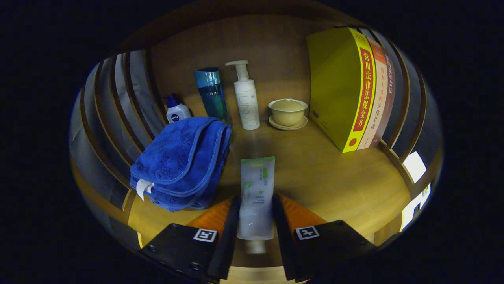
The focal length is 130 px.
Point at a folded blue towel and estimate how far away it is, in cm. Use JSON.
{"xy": [181, 161], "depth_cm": 15.7}
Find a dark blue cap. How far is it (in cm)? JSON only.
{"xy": [172, 101], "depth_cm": 25.9}
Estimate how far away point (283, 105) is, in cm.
27.1
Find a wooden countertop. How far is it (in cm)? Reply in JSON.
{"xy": [334, 177], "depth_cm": 18.0}
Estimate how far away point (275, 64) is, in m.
0.244
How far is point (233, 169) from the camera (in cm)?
22.7
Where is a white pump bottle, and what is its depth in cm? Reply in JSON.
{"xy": [246, 98], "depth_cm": 26.8}
